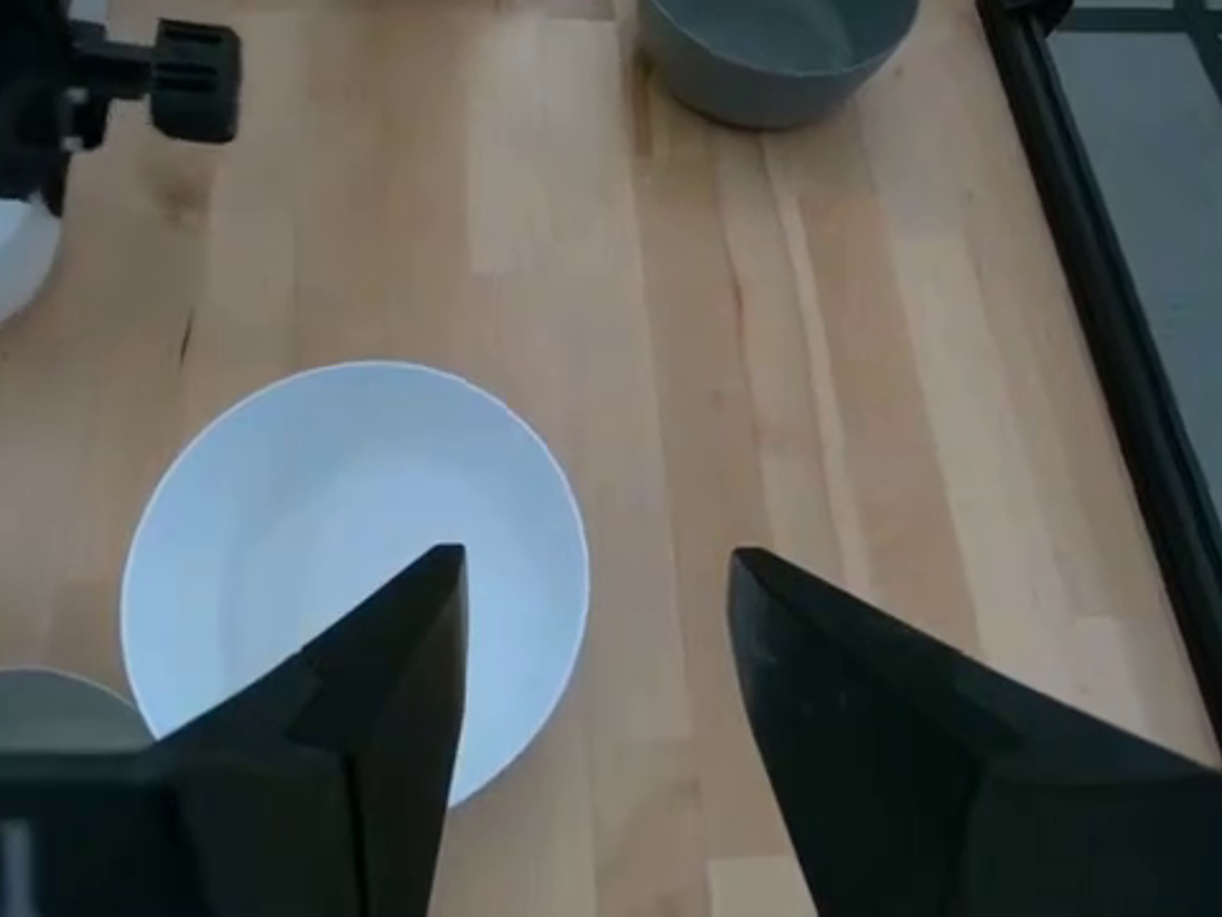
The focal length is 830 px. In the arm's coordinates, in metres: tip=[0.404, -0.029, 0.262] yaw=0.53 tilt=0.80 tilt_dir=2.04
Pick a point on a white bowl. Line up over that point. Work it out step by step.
White bowl: at (372, 462)
Spot straight below the gripper: (510, 748)
Gap right in the image: about -0.055 m
Gap up in the image: about 0.112 m
Image right, in the arm's axes = (cos(yaw), sin(yaw)) = (cos(0.53), sin(0.53)) = (0.863, 0.506)
Image up, in the arm's axes = (-sin(yaw), cos(yaw)) = (-0.506, 0.863)
Move = gap right * image right + gap up * image up = -0.055 * (0.863, 0.506) + 0.112 * (-0.506, 0.863) = (-0.104, 0.069) m
Goal = tip + move = (0.404, -0.029) + (-0.104, 0.069) = (0.300, 0.040) m
Distance to move = sqrt((-0.104)^2 + 0.069^2) = 0.125 m
Lined up before moving (within 0.02 m)? 0.125 >= 0.02, so no
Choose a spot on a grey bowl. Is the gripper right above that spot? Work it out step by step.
Grey bowl: at (770, 87)
Spot straight below the gripper: (510, 748)
Gap right in the image: about 0.142 m
Gap up in the image: about 0.341 m
Image right, in the arm's axes = (cos(yaw), sin(yaw)) = (cos(0.53), sin(0.53)) = (0.863, 0.506)
Image up, in the arm's axes = (-sin(yaw), cos(yaw)) = (-0.506, 0.863)
Move = gap right * image right + gap up * image up = 0.142 * (0.863, 0.506) + 0.341 * (-0.506, 0.863) = (-0.050, 0.366) m
Goal = tip + move = (0.404, -0.029) + (-0.050, 0.366) = (0.354, 0.337) m
Distance to move = sqrt((-0.050)^2 + 0.366^2) = 0.369 m
Lined up (within 0.02 m)? 0.369 >= 0.02, so no
